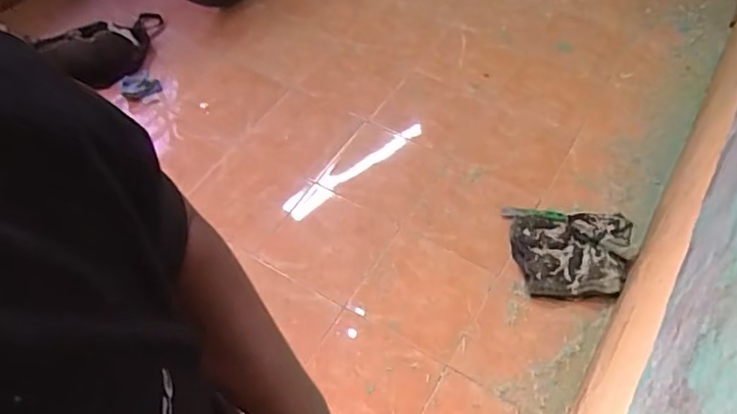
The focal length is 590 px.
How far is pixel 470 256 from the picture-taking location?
163.8 cm

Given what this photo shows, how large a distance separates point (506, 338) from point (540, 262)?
23.6cm

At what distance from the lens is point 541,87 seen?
1981 millimetres

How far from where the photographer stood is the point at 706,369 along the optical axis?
26.35 inches

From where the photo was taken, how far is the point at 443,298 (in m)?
1.549

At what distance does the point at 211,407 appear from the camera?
399 mm

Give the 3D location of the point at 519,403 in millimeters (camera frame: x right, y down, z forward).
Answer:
(355, 463, 1385)

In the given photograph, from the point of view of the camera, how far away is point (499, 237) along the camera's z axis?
1.661m

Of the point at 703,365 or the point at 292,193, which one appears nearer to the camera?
the point at 703,365

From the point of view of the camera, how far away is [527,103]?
1.960m

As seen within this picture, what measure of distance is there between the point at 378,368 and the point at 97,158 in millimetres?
1250

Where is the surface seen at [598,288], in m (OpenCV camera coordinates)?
(0.605, 0.213, 1.546)

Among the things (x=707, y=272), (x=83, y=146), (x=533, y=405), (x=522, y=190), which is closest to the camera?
(x=83, y=146)

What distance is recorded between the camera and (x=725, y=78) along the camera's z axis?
1730 millimetres

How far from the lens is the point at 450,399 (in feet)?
4.580

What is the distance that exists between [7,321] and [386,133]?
1644 millimetres

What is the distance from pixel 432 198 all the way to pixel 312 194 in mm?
356

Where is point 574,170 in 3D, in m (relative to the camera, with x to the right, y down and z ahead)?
(0.620, -0.109, 1.771)

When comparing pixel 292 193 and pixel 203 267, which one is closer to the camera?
pixel 203 267

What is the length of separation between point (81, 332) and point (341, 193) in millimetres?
1380

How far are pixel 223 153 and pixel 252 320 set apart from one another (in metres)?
1.483

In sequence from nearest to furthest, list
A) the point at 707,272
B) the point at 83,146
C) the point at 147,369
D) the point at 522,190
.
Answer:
the point at 83,146
the point at 147,369
the point at 707,272
the point at 522,190
